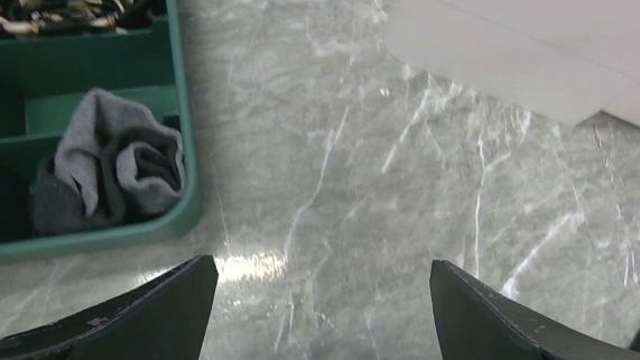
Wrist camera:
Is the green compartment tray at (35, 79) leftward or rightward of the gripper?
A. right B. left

B.

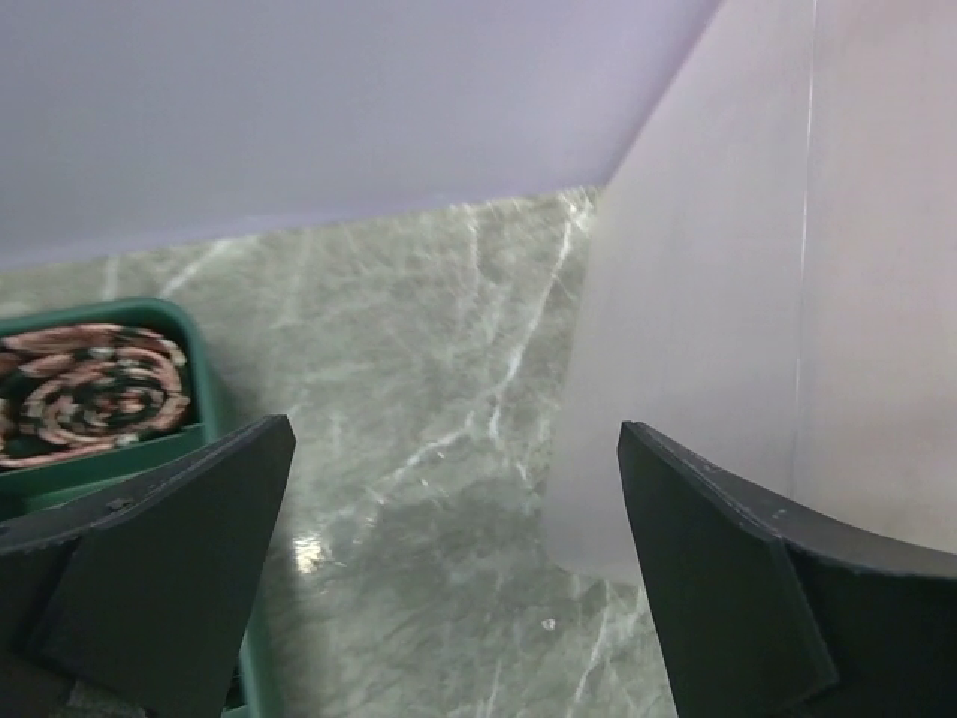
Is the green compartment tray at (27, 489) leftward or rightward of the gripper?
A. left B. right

A.

